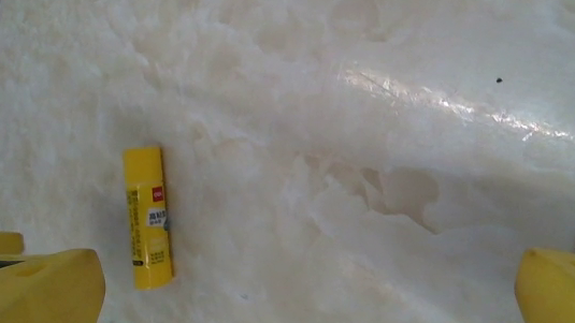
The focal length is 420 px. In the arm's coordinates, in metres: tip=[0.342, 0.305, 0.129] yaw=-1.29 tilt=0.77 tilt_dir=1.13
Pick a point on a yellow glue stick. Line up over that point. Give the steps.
Yellow glue stick: at (153, 272)
Spot straight below the gripper: (464, 195)
Error right in the image ≈ -0.200 m
Error up in the image ≈ -0.067 m
Image right, in the arm's axes = (cos(yaw), sin(yaw)) = (cos(-1.29), sin(-1.29)) = (0.277, -0.961)
Image up, in the arm's axes = (-sin(yaw), cos(yaw)) = (0.961, 0.277)
Move = error right × image right + error up × image up = -0.200 × (0.277, -0.961) + (-0.067) × (0.961, 0.277) = (-0.120, 0.174) m
New position = tip + move = (0.342, 0.305) + (-0.120, 0.174) = (0.222, 0.479) m
Length of the move = √((-0.120)² + 0.174²) = 0.211 m
Lined up already (within 0.02 m)? 0.211 ≥ 0.02, so no
